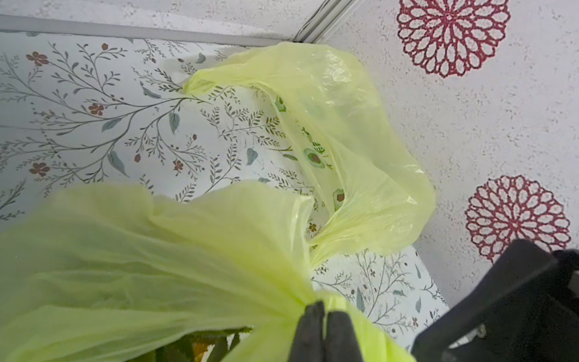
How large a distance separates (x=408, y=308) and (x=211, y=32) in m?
0.54

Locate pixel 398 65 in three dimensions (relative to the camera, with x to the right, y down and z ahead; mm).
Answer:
(225, -223, 738)

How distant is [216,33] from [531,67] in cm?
54.9

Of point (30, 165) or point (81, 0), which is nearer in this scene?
point (30, 165)

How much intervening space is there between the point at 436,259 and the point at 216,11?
2.041 ft

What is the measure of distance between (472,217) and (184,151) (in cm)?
54.5

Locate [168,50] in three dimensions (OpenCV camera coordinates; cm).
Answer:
(-17.1, -17.8, 54.9)

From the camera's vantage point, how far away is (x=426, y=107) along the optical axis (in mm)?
723

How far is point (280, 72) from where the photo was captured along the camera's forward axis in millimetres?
633

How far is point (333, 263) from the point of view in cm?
55.7

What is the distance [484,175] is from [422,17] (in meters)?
0.31

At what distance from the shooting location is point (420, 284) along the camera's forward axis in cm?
65.7

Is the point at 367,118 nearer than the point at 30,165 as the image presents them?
No

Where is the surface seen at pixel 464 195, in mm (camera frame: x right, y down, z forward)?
(343, 25, 718)

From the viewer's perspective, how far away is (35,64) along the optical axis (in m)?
0.42

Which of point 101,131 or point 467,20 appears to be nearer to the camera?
point 101,131

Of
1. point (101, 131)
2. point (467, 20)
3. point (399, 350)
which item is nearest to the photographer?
point (399, 350)

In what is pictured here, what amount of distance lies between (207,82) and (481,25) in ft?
1.59

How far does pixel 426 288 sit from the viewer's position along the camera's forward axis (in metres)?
0.66

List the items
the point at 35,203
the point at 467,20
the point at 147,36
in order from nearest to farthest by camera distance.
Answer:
the point at 35,203 < the point at 147,36 < the point at 467,20

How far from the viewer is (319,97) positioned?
27.02 inches

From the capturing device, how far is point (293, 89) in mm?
645

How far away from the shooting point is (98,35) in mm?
507
